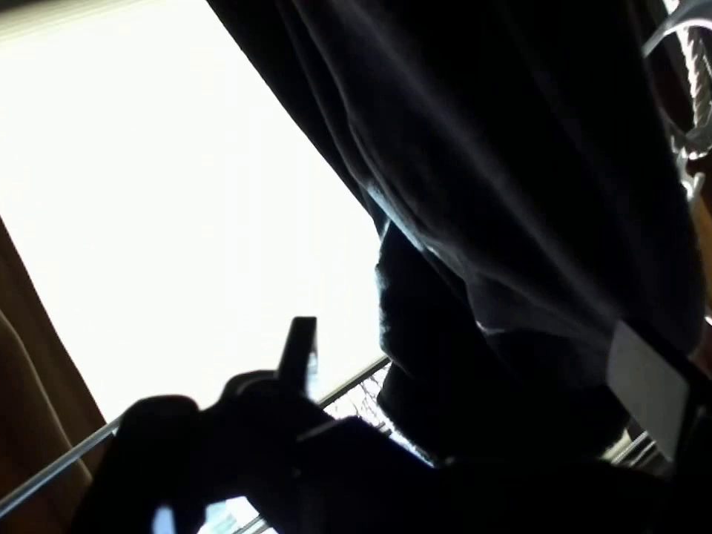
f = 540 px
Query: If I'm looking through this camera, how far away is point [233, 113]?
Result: The camera is 108.8 centimeters from point [233, 113].
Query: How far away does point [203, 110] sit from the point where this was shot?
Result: About 106.5 centimeters.
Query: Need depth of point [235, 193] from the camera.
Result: It's 107.3 centimeters away.
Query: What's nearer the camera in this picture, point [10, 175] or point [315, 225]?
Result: Closer: point [10, 175]
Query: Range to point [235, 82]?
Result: Maybe 109.6 centimeters.
